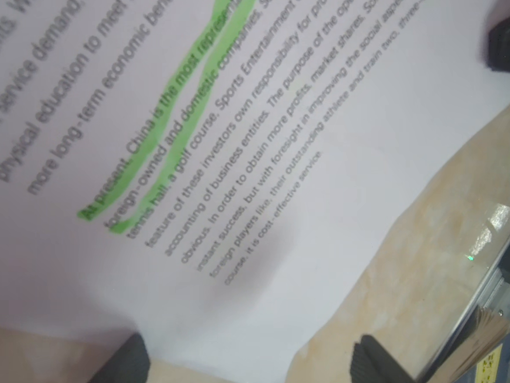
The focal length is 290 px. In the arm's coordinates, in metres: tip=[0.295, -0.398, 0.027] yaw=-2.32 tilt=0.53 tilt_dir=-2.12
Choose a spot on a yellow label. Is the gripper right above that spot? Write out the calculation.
Yellow label: at (487, 367)
Where the gripper would land: (221, 314)
Offset right in the picture: about 0.262 m
Offset up in the picture: about -0.170 m
Picture right, in the arm's axes = (cos(yaw), sin(yaw)) = (cos(-2.32), sin(-2.32)) = (-0.681, -0.732)
Picture up, in the arm's axes = (-sin(yaw), cos(yaw)) = (0.732, -0.681)
Move = offset right * picture right + offset up * picture up = 0.262 * (-0.681, -0.732) + (-0.170) * (0.732, -0.681) = (-0.303, -0.076) m
New position = tip + move = (0.295, -0.398) + (-0.303, -0.076) = (-0.008, -0.474) m
Distance to move = sqrt((-0.303)^2 + (-0.076)^2) = 0.312 m
Lined up (within 0.02 m)? 0.312 >= 0.02, so no
